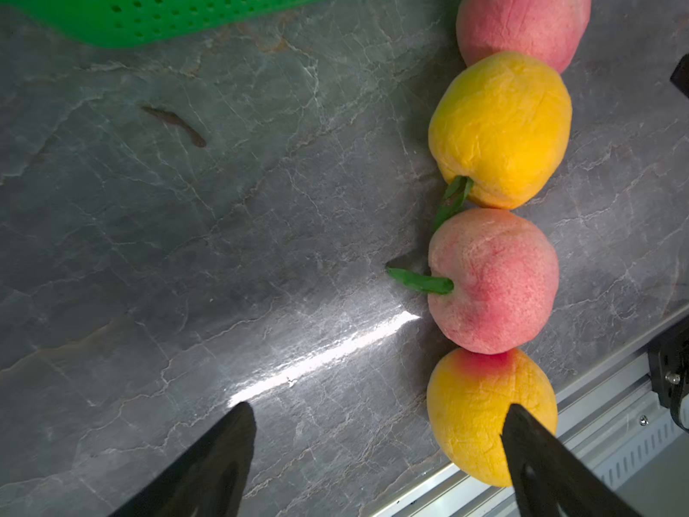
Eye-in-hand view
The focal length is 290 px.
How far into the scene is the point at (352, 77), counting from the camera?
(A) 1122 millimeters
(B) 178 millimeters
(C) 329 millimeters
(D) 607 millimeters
B
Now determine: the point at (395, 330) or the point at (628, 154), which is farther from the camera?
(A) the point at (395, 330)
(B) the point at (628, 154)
B
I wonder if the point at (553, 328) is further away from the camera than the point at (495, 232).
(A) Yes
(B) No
A
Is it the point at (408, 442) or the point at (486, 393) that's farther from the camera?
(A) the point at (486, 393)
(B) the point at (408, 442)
B
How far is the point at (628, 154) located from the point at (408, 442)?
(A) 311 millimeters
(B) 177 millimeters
A
